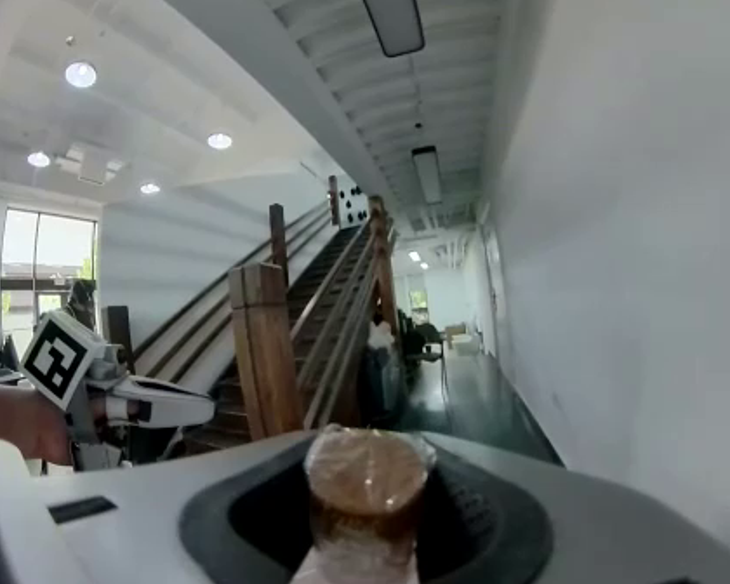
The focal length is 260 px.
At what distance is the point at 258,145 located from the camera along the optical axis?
5.714 meters

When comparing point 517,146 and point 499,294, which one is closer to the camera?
point 517,146

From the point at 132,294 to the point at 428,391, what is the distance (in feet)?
10.360

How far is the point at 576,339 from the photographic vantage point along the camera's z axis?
0.999 meters

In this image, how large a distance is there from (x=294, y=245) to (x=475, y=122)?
2901 mm

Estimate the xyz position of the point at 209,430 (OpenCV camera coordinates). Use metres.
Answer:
(-1.248, 1.085, 1.759)

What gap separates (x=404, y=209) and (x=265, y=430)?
12.050 feet

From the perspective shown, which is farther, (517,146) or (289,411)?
(517,146)

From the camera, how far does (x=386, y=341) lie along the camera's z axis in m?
2.390

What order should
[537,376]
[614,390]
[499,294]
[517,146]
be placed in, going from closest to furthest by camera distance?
[614,390], [517,146], [537,376], [499,294]

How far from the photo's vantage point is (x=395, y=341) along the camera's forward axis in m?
2.570

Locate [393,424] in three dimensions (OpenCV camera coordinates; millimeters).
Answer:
(264, 1250, 2269)

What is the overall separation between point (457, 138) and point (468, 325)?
387.4 centimetres

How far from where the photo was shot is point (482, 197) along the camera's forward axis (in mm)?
3138

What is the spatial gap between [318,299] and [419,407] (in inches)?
74.19

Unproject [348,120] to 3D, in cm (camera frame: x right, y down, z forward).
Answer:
(-14.3, -140.1, 193.3)

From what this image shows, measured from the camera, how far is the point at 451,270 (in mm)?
5474

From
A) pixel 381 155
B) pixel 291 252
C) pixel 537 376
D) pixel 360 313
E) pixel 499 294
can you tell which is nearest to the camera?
pixel 537 376

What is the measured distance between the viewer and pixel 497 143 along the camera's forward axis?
185.4 cm

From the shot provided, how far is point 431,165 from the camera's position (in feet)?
7.077

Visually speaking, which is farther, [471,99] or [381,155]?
[381,155]

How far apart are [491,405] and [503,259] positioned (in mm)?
1488

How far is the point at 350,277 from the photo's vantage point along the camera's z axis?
1905 millimetres
